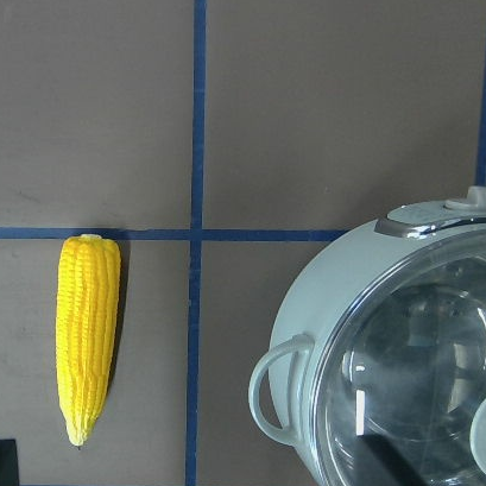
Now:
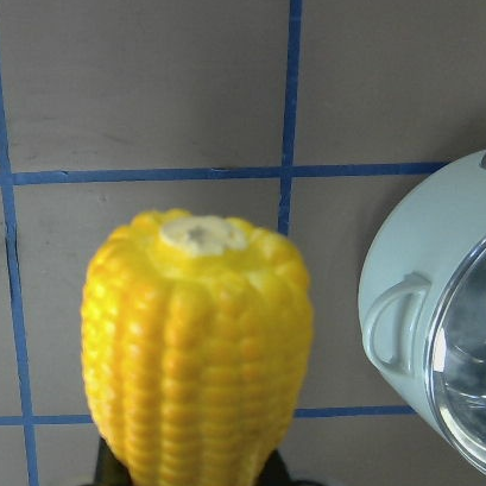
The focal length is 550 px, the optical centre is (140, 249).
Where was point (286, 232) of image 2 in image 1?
[198, 294]
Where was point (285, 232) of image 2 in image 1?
[196, 294]
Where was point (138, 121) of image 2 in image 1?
[50, 181]
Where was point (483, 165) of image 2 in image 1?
[377, 229]
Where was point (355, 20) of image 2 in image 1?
[256, 93]
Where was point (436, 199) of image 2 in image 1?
[332, 261]
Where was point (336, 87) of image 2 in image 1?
[241, 154]
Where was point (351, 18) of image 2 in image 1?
[251, 91]
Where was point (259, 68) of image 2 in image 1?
[166, 135]
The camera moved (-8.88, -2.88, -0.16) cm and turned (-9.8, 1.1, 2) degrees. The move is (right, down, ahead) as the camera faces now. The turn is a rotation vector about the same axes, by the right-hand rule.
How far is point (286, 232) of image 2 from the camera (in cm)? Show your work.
Match in image 1: (198, 294)
Lens distortion: small
Without the rotation = (198, 294) rotated by (9.8, -1.1, -2) degrees = (187, 198)
Parallax in x = 187 - 286 = -99 px
Pixels from centre = 187 - 140 = 47 px
Depth = (focal length * move right - pixels from centre * move ahead) / parallax = (550 * (-8.88) - 47 * (-0.16)) / (-99) = (-4884 - (-7.52)) / (-99) = -4876.48 / (-99) = 49.3 cm
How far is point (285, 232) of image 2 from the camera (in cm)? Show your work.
Match in image 1: (196, 294)
Lens distortion: small
Without the rotation = (196, 294) rotated by (9.8, -1.1, -2) degrees = (185, 198)
Parallax in x = 185 - 285 = -100 px
Pixels from centre = 185 - 140 = 45 px
Depth = (focal length * move right - pixels from centre * move ahead) / parallax = (550 * (-8.88) - 45 * (-0.16)) / (-100) = (-4884 - (-7.2)) / (-100) = -4876.8 / (-100) = 48.8 cm
